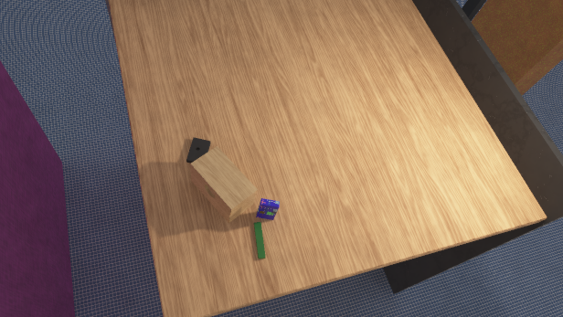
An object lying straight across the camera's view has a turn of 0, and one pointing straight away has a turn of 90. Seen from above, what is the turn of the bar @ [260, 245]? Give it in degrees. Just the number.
81
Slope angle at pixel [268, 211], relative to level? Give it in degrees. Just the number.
90
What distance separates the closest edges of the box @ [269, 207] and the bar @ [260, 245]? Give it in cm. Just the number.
1.1
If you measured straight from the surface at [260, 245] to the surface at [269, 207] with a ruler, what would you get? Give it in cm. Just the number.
8.1
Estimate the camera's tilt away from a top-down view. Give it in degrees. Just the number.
32
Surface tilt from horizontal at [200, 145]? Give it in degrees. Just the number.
2
